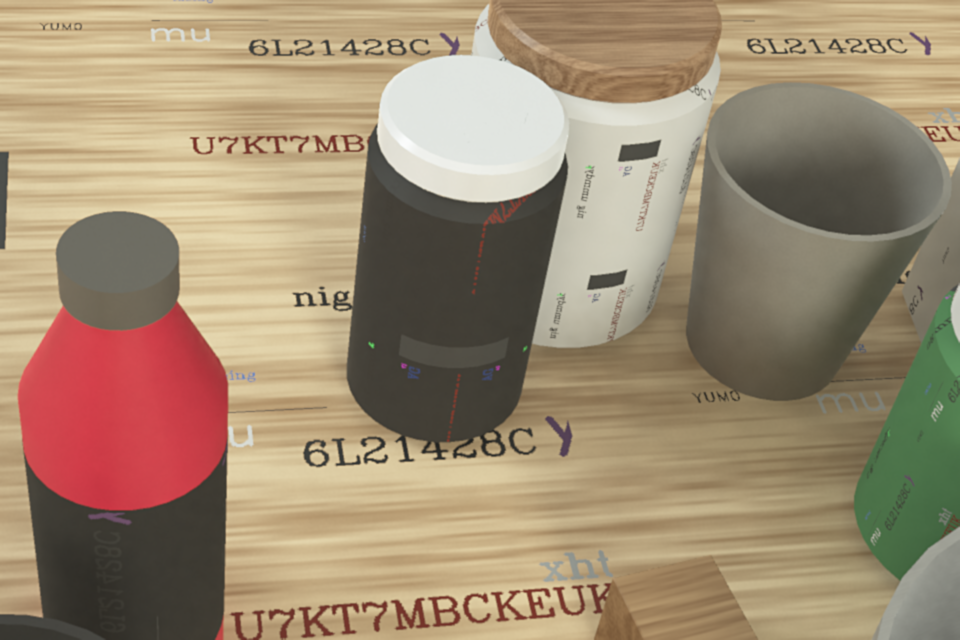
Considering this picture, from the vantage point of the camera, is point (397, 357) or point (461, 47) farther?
point (461, 47)

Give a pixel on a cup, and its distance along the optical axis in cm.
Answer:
(786,273), 56.4 cm

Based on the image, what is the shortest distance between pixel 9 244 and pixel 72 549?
227mm

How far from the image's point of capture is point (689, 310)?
24.84 inches

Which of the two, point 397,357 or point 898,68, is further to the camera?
point 898,68

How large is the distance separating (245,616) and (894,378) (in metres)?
0.281

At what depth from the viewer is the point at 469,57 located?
1.746ft

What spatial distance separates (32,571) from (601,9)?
272 mm

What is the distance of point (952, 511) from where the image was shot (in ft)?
1.729

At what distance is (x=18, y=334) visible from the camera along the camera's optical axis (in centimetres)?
59.7

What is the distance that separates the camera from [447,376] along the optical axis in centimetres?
55.3

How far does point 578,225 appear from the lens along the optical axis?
576 mm

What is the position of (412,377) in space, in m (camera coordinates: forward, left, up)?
(0.556, 0.024, -0.020)

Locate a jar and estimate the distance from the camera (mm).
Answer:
(616, 144), 550 mm

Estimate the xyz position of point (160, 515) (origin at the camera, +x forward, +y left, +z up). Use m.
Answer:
(0.428, 0.086, -0.053)

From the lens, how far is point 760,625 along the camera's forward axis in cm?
54.5

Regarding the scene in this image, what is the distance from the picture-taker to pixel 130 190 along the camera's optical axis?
2.173 ft

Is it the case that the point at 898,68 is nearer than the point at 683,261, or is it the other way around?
the point at 683,261

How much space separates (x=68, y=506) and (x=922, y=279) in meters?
0.380
